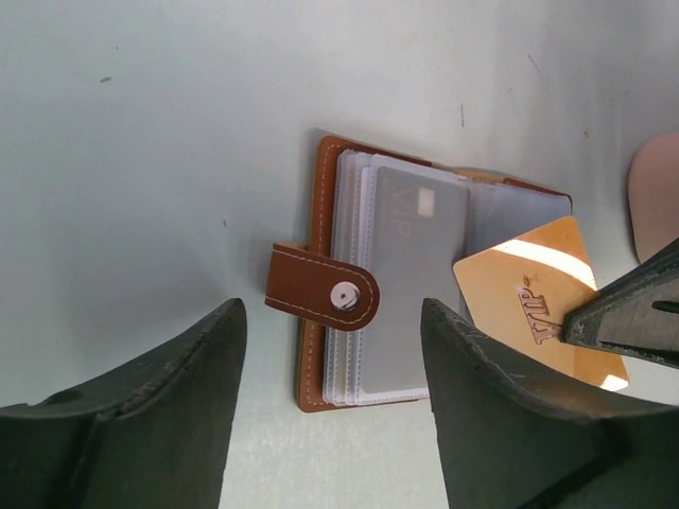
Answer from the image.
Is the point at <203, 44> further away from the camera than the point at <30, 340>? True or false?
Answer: true
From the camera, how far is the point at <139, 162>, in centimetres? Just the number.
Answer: 14.2
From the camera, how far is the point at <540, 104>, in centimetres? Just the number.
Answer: 24.9
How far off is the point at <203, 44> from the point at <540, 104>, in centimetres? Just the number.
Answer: 18.4
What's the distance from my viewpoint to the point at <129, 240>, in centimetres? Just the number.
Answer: 14.0
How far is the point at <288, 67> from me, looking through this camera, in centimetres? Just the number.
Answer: 16.9
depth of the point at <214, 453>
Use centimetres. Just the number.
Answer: 10.9
